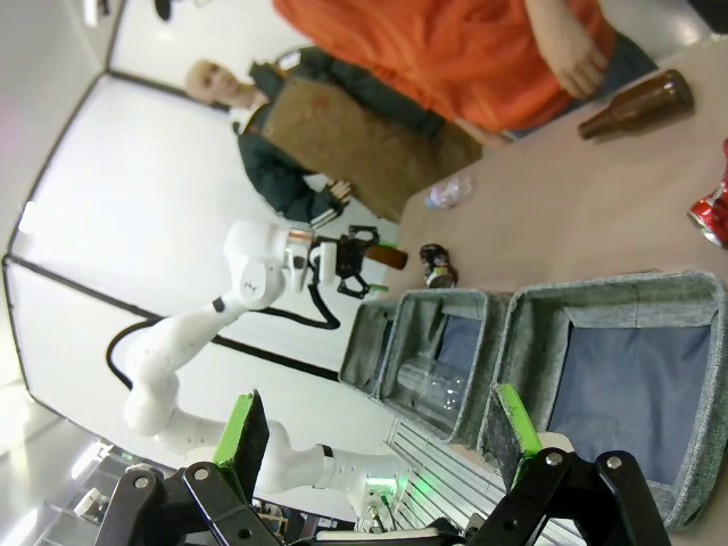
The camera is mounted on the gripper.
the surface at (29, 233) depth (from camera): 1.3 metres
estimated depth of the surface at (584, 381): 0.4 metres
true distance the surface at (66, 165) to the surface at (184, 44): 0.7 metres
Euclidean the surface at (443, 213)–the surface at (536, 323): 0.6 metres
farther object (the surface at (421, 151) | the surface at (536, 323)): the surface at (421, 151)
